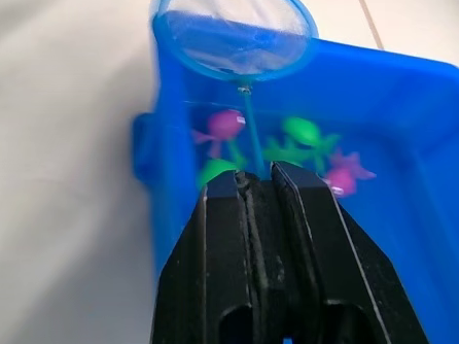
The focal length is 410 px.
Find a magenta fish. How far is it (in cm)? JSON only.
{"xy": [346, 170], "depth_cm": 24.7}
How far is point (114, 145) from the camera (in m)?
0.22
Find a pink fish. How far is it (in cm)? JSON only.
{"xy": [224, 124], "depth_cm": 21.9}
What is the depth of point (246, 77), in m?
0.17
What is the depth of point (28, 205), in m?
0.19
